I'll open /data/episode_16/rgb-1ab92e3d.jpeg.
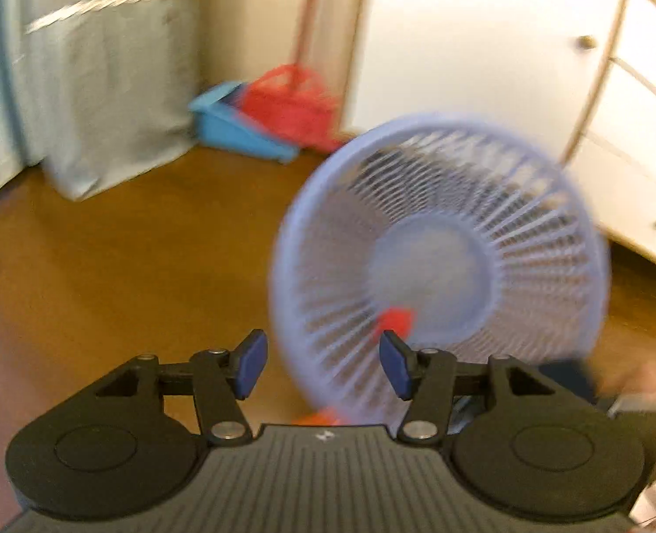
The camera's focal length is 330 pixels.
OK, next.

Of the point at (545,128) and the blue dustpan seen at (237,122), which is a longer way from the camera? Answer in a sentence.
Of the point at (545,128) and the blue dustpan seen at (237,122), the one sitting further away is the blue dustpan seen at (237,122).
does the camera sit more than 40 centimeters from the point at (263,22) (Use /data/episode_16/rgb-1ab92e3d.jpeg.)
Yep
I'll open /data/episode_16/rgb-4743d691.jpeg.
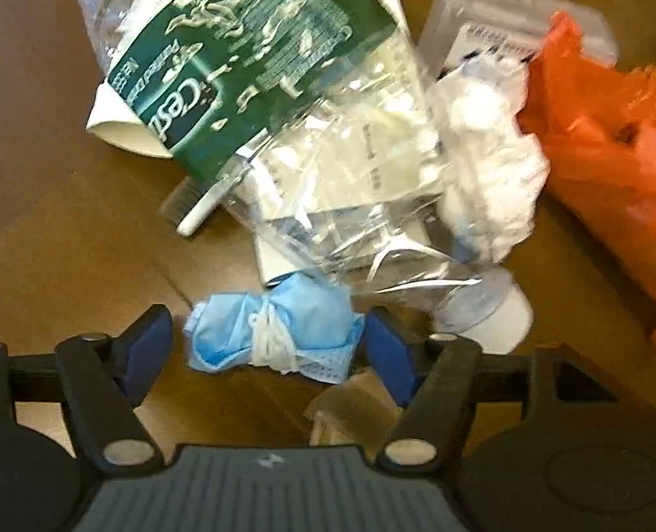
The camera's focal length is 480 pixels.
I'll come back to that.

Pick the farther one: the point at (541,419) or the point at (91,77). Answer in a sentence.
Checking the point at (541,419) against the point at (91,77), the farther from the camera turns out to be the point at (91,77).
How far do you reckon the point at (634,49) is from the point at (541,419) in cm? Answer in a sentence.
The real-world distance between the point at (634,49) and the point at (541,419) is approximately 36.6 centimeters.
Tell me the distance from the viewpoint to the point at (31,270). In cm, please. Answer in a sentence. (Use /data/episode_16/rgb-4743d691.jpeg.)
The camera's distance to the point at (31,270) comes out to 20.2 centimeters.
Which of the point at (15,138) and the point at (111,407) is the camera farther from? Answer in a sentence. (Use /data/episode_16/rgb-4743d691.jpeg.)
Out of the point at (15,138) and the point at (111,407), the one further from the camera is the point at (15,138).
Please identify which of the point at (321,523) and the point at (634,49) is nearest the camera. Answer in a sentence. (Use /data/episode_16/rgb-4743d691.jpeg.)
Comparing the point at (321,523) and the point at (634,49), the smaller distance from the camera belongs to the point at (321,523).
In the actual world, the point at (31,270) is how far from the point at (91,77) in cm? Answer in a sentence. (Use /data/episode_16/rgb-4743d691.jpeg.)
Taking depth into account, the point at (31,270) and the point at (91,77) are 11.0 centimeters apart.
